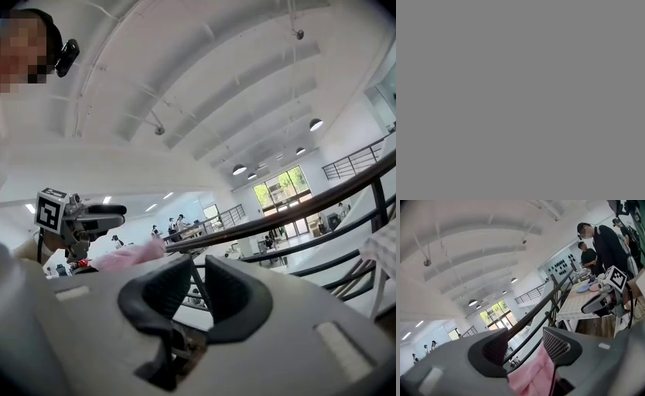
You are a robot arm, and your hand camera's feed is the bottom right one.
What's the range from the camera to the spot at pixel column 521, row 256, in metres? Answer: 5.042 metres.
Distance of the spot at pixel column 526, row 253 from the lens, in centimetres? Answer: It's roughly 460.7 centimetres from the lens.
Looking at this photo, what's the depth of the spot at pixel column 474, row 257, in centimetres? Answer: About 246.1 centimetres from the camera.
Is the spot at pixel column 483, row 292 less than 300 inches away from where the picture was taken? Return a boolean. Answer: true
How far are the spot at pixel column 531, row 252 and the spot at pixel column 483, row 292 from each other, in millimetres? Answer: About 5676 millimetres apart.
